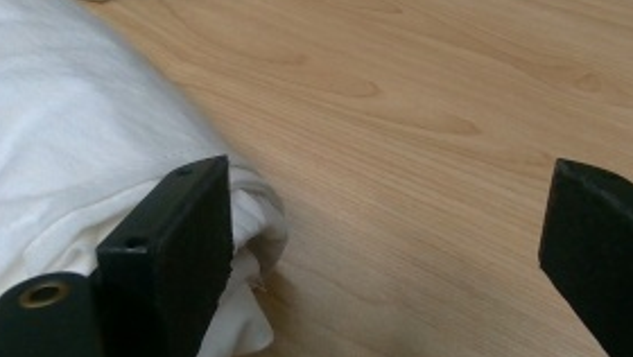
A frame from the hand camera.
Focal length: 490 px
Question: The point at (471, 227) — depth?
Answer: approx. 7.6 in

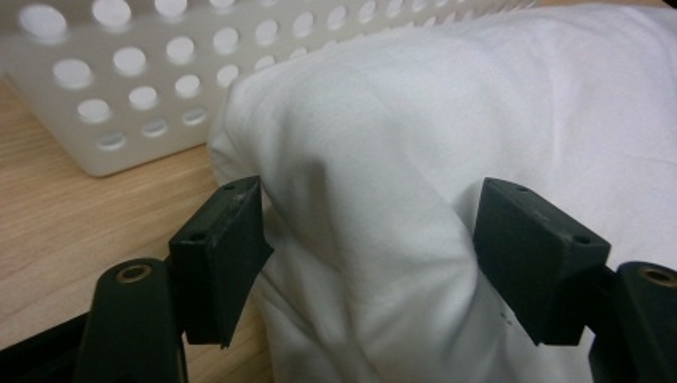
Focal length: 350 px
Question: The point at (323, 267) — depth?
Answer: approx. 3.6 in

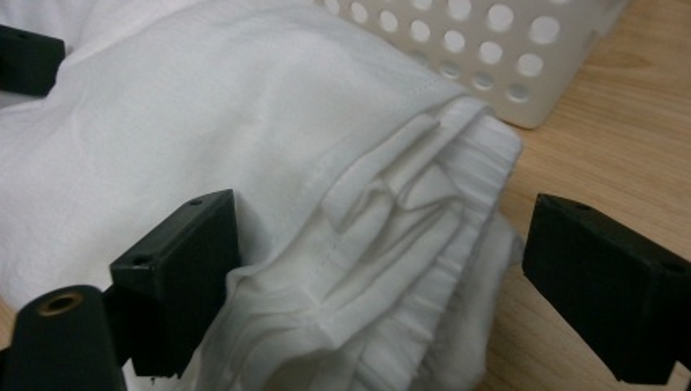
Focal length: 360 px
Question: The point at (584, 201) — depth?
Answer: approx. 5.7 in

